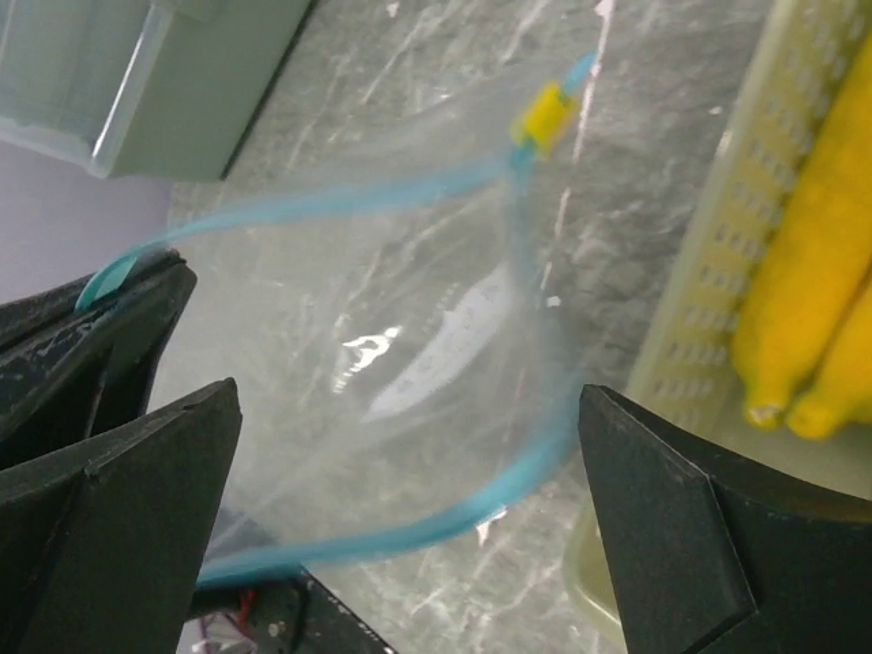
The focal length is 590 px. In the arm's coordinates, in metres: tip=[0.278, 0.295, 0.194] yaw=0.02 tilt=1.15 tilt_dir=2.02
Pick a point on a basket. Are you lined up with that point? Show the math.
Basket: pixel (683, 380)
Where the gripper would land if lowered straight down: (685, 393)
Offset right in the picture ≈ 0.019 m
Offset up in the picture ≈ 0.005 m
Picture right, in the arm's axes = (cos(yaw), sin(yaw)) = (cos(0.02), sin(0.02)) = (1.000, 0.020)
Picture up, in the arm's axes = (-sin(yaw), cos(yaw)) = (-0.020, 1.000)
Move = offset right · picture right + offset up · picture up = 0.019 · (1.000, 0.020) + 0.005 · (-0.020, 1.000) = (0.019, 0.005) m
Goal = tip + move = (0.278, 0.295) + (0.019, 0.005) = (0.297, 0.300) m
Length of the move = √(0.019² + 0.005²) = 0.01965 m
Lined up (within 0.02 m)? 0.01965 < 0.02, so yes
